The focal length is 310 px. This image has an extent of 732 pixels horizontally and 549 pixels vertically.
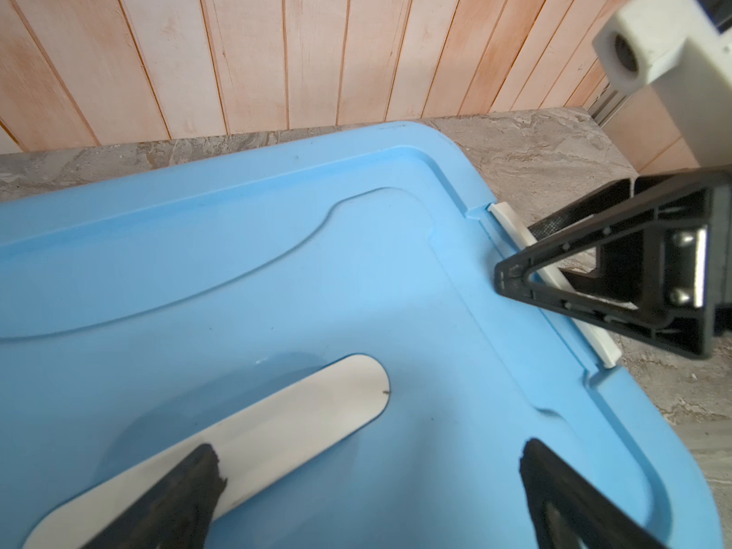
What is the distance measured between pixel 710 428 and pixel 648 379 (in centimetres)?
8.0

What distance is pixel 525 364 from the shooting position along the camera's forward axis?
139 millimetres

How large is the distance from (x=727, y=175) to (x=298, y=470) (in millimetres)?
177

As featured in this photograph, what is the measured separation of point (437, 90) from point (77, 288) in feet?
1.602

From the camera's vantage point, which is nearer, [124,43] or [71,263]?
[71,263]

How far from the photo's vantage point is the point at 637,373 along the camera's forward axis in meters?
0.363

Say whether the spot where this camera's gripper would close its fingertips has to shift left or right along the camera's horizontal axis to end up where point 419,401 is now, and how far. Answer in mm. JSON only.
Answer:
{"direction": "right", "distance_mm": 21}

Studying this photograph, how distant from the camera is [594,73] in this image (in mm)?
562

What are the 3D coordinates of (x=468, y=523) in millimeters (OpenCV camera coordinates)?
(36, 81, 105)

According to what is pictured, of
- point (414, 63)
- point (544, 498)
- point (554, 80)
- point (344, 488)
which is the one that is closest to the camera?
point (544, 498)

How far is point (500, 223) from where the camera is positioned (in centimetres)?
17.2

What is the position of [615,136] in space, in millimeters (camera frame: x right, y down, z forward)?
(511, -265, 633)

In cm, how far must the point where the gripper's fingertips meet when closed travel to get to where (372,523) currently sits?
2.5

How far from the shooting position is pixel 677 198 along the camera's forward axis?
0.368 ft

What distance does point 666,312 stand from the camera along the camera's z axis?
0.392 feet

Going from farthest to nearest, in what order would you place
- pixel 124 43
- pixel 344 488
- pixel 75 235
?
1. pixel 124 43
2. pixel 75 235
3. pixel 344 488

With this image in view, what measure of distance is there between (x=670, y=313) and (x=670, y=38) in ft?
0.328

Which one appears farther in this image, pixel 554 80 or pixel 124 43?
pixel 554 80

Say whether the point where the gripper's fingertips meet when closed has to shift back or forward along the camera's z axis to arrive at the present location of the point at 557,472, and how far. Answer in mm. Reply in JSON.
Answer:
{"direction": "back", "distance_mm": 17}

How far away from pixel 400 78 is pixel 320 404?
439mm

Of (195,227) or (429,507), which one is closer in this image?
(429,507)

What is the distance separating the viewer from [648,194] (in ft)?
0.400

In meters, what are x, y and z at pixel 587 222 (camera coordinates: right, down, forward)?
(0.096, -0.021, 0.133)

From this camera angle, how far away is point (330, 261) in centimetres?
14.1

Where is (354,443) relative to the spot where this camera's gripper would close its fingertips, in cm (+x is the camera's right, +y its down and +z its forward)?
(-0.4, 0.4, 1.7)

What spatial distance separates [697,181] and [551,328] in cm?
7.4

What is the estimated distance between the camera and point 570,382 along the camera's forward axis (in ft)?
0.457
